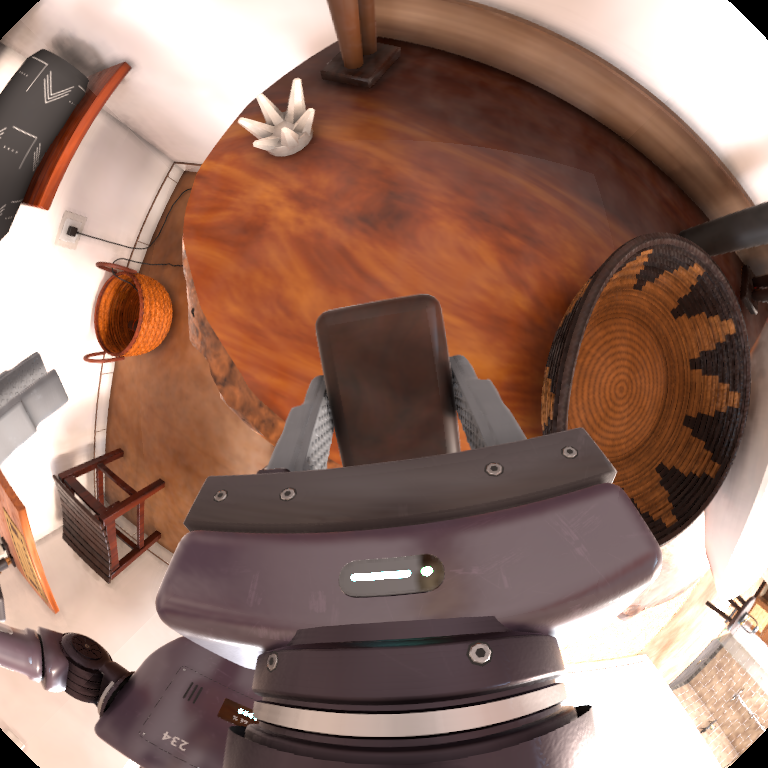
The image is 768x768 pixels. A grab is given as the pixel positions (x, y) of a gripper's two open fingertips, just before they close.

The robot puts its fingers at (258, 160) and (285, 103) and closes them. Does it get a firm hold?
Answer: Yes

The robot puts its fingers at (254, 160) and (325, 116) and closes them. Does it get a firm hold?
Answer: Yes

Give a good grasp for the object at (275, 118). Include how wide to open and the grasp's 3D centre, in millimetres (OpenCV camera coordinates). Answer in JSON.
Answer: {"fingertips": [[250, 143], [318, 101]], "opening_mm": 89, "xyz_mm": [-109, -287, 242]}

